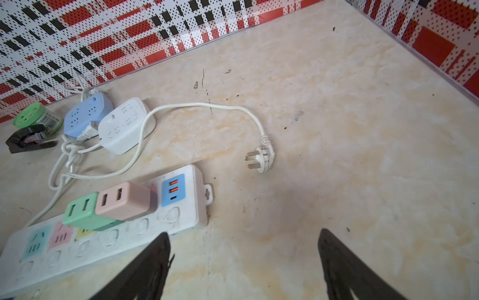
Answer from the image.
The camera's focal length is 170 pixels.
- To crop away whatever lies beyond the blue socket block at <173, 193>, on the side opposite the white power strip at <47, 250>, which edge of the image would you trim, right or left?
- Right.
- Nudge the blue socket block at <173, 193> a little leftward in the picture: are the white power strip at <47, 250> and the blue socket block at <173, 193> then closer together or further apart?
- Closer together.
